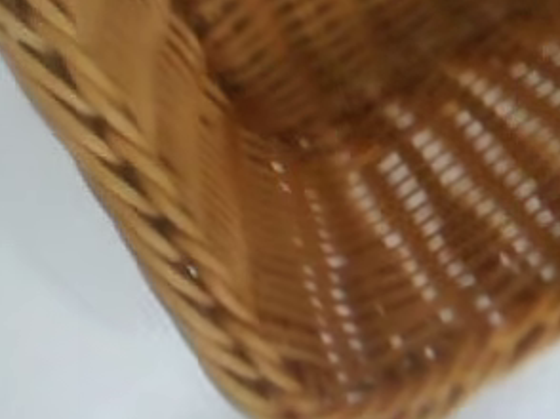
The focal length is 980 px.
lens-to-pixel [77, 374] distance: 31 cm
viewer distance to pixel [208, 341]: 20 cm
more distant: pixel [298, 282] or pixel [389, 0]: Pixel [389, 0]
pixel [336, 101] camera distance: 28 cm
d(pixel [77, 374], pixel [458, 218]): 13 cm
